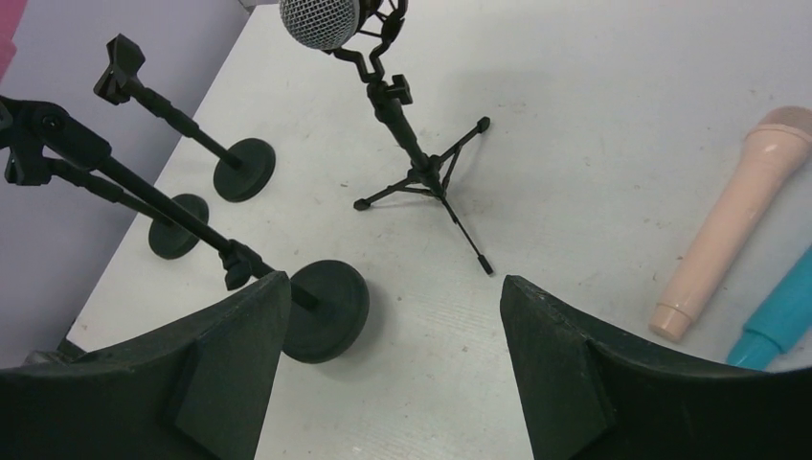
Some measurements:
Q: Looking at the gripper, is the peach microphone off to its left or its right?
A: I'm going with right.
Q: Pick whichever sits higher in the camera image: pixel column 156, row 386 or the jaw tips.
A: The jaw tips are higher in the camera image.
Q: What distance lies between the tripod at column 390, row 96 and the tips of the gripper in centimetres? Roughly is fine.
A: The tripod at column 390, row 96 is 23 cm away.
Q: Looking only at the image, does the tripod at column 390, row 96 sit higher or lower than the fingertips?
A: In the image, the tripod at column 390, row 96 appears higher than the fingertips.
